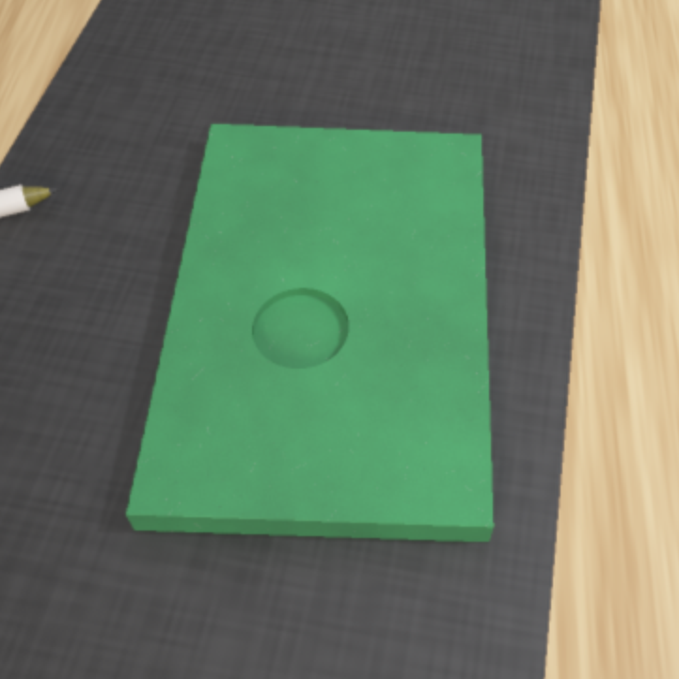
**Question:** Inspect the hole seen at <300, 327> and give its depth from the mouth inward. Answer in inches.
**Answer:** 0.2 in

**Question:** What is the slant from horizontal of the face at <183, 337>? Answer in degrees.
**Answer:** 0°

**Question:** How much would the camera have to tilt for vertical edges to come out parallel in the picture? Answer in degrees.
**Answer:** 57°

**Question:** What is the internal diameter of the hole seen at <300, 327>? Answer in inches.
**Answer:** 1.5 in

